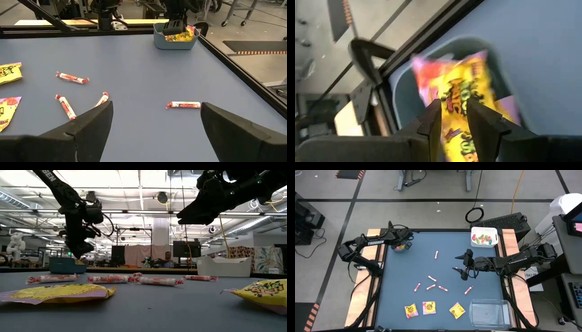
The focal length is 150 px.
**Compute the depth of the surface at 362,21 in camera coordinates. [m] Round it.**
roughly 1.8 meters

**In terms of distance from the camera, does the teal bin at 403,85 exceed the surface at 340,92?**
no

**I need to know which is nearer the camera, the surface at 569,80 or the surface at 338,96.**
the surface at 569,80

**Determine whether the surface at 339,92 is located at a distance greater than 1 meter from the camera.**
yes

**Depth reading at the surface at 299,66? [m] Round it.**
roughly 2.6 meters

